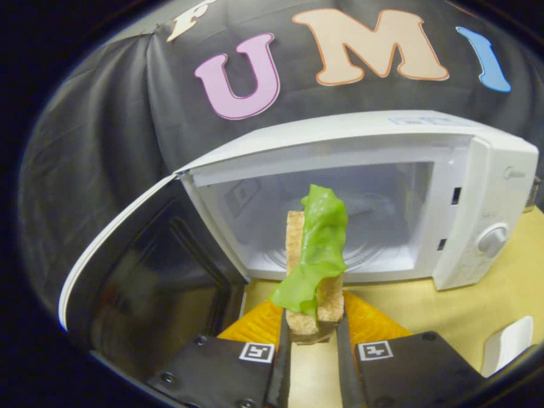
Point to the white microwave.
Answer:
(486, 186)

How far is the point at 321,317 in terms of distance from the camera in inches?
3.61

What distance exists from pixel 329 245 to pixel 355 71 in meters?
0.496

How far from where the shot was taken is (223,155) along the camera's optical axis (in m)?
0.217

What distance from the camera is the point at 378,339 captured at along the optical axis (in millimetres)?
62

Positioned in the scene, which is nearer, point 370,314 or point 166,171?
point 370,314

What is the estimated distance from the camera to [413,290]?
215 mm

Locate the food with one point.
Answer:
(315, 261)

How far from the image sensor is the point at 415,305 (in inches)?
7.59

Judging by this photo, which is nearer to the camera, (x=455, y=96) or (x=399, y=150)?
(x=399, y=150)

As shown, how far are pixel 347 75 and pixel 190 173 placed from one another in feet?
1.457

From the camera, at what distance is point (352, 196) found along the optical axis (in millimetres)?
432

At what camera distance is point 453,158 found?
11.6cm

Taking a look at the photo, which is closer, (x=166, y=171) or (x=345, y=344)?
(x=345, y=344)

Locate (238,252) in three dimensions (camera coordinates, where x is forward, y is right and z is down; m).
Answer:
(0.294, -0.055, 0.085)

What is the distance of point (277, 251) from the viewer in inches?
12.55

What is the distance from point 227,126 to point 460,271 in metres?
0.688

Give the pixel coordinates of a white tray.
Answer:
(509,343)

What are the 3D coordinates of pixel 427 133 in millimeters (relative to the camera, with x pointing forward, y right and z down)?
(115, 125, -70)

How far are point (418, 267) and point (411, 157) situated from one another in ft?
0.627
